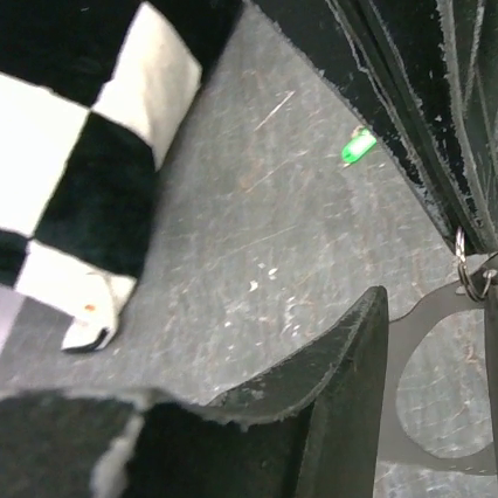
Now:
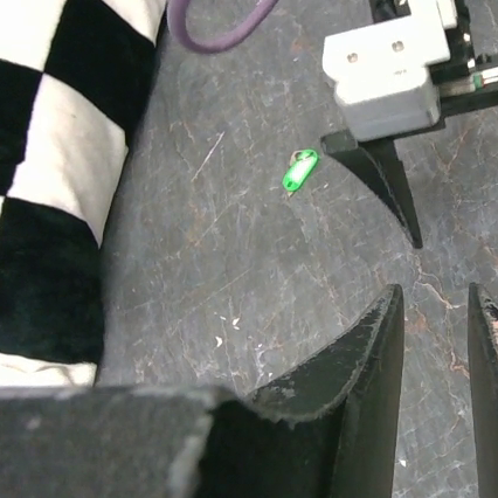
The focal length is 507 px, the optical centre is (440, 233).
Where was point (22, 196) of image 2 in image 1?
[104, 113]
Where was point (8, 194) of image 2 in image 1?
[93, 108]
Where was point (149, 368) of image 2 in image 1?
[183, 295]
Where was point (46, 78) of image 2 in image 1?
[144, 6]
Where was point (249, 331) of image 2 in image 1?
[284, 283]
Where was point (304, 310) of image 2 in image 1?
[339, 276]
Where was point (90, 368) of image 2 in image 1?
[130, 282]
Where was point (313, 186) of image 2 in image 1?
[370, 163]
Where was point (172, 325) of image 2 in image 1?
[212, 261]
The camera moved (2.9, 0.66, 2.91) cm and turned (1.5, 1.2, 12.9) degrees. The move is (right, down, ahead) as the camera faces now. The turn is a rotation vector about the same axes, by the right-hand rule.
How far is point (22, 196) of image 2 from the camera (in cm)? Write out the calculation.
In image 1: (104, 113)
Lens distortion: too large to triangulate
Depth by eye ≈ 49.0 cm
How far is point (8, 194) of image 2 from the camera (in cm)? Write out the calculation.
In image 1: (93, 108)
Lens distortion: too large to triangulate
Depth by eye ≈ 48.4 cm
